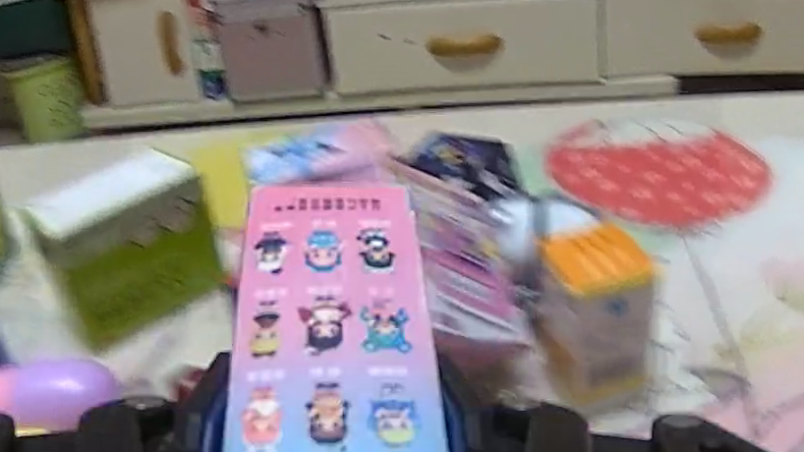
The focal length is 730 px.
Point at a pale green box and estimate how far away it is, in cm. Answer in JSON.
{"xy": [126, 240], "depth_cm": 33.7}
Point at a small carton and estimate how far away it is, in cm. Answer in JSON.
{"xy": [596, 275], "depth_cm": 24.1}
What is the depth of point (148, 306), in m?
0.355
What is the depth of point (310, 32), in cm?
142.4
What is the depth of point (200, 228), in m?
0.361
